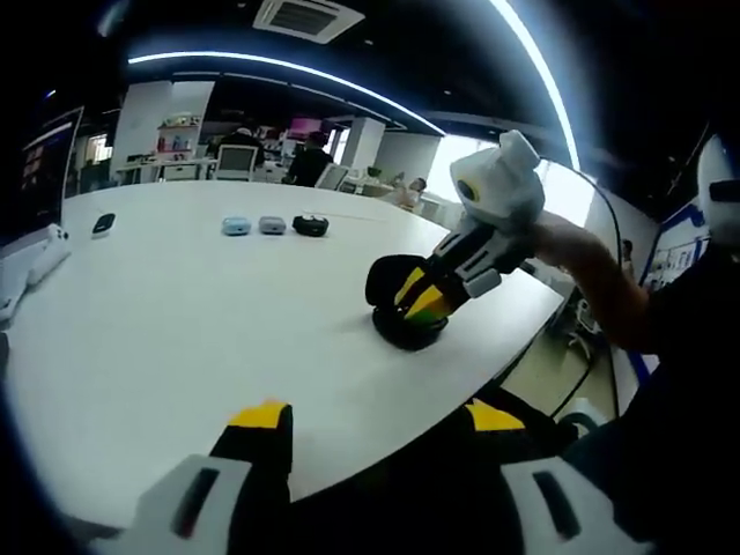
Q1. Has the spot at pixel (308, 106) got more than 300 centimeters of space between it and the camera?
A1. yes

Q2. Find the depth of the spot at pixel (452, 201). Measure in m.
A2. It's about 5.060 meters away.

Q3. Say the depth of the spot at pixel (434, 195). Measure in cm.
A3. I'd say 528.6 centimeters.

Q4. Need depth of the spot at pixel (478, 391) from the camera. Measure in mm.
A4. Its depth is about 198 millimeters.

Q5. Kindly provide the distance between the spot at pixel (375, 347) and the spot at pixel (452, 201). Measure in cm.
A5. Best guess: 555.9 centimeters.

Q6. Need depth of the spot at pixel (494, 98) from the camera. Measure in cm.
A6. Roughly 251.8 centimeters.

